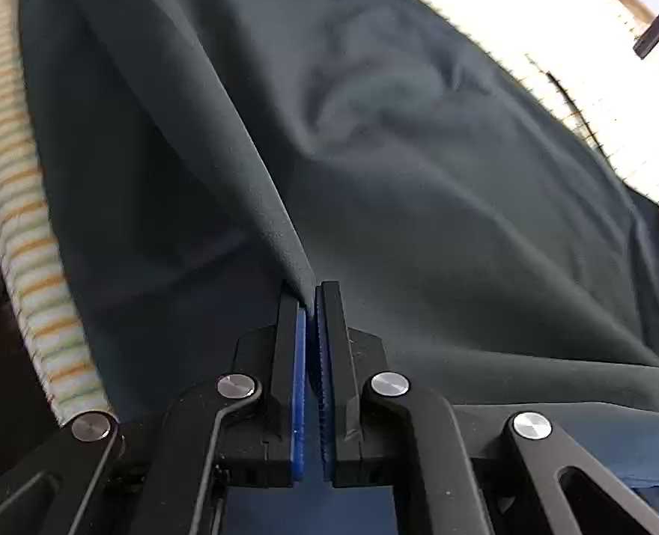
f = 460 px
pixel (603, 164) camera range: 237 mm
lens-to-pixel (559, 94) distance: 276 mm
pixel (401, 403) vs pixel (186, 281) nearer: Pixel (401, 403)
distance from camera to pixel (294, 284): 116 mm
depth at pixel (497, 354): 178 mm
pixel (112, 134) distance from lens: 185 mm
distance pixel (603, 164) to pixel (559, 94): 70 mm
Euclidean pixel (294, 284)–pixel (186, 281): 69 mm
